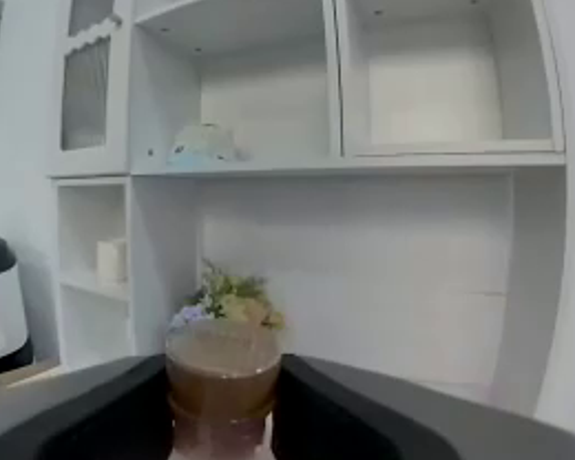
From the camera, how far is the surface at (374,244)? Use mm. Roughly is fine. Answer in a sentence.
=> From the lens, the surface at (374,244) is about 675 mm away.
Taking depth into account, what's the distance between the surface at (29,357) and the surface at (465,255)? Use mm. Roughly is fine. Answer in a sentence.
=> Measured in 3D, the distance from the surface at (29,357) to the surface at (465,255) is 1300 mm.
Estimate the camera's range to the surface at (246,450). Use mm. Roughly is fine. Answer in a sentence.
=> Measured from the camera, the surface at (246,450) is 99 mm away.
I'd like the distance from the camera to the surface at (348,63). Use mm. Roughly is fine. Answer in a sentence.
=> The camera sees the surface at (348,63) at a depth of 425 mm.
Can you tell how far the surface at (29,357) is from the camera? Use mm. Roughly is fine. Answer in a sentence.
=> Seen from the camera, the surface at (29,357) lies at a depth of 910 mm.
Tell me how far into the scene the surface at (357,213) sits, measured from the camera. Use mm. Roughly is fine. Answer in a sentence.
=> From the lens, the surface at (357,213) is about 681 mm away.
